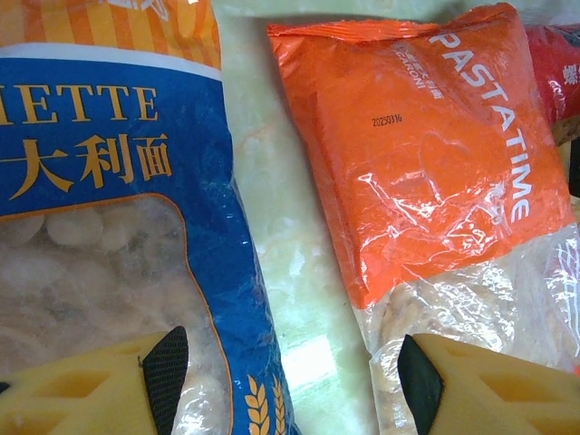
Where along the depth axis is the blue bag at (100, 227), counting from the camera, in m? 0.118m
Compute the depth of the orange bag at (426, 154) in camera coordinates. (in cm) 18.3cm
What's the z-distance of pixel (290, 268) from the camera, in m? 0.197m
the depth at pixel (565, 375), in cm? 6.7cm
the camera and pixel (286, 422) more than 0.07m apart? yes
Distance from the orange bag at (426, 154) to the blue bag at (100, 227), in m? 0.152m
